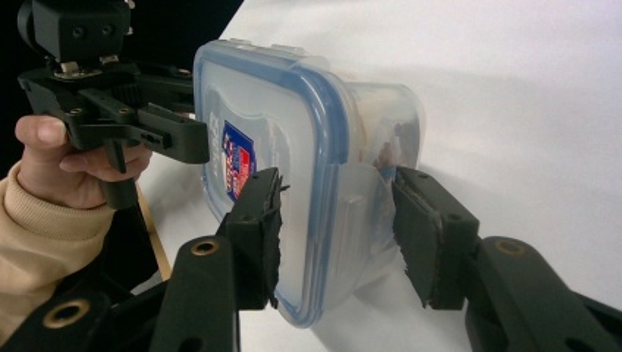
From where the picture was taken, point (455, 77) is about 6 in away.
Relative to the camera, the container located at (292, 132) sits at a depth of 4 in.
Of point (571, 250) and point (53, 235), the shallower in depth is point (571, 250).
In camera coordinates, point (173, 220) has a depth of 12 in.
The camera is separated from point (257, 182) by 4 in.
